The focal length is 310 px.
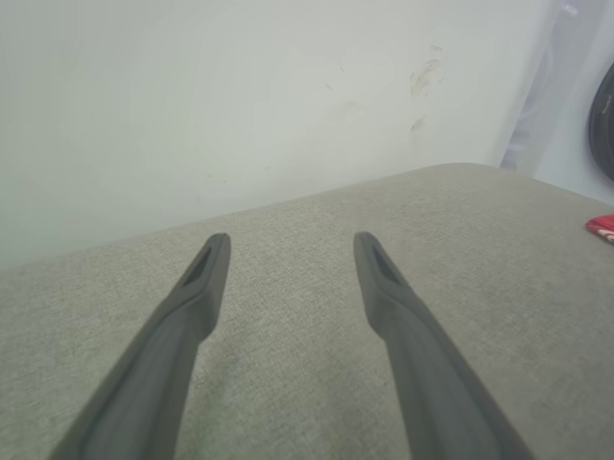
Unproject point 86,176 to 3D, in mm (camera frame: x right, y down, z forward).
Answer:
(-251, -62, 347)

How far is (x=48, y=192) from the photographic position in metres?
0.33

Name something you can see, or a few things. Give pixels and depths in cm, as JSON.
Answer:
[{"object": "pale wall", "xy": [151, 95], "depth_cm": 34.9}]

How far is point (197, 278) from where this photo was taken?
0.255ft

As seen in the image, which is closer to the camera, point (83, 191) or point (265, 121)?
point (83, 191)

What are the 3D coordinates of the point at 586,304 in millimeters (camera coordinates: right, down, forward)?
(191, 51, 210)

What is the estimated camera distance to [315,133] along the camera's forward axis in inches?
20.20

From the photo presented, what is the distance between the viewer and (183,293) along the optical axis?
72 millimetres

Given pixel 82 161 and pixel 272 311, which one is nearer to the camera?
pixel 272 311

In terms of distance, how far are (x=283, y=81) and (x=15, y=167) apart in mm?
331

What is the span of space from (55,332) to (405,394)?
18.0 cm

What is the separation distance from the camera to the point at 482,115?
2.589 feet

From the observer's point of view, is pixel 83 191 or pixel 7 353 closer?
pixel 7 353

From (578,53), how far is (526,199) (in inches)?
25.85

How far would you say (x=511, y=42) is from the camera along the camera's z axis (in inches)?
28.16

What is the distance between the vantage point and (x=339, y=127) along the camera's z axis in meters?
0.54

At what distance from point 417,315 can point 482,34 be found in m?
0.80

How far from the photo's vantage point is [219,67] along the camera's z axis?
0.38 m
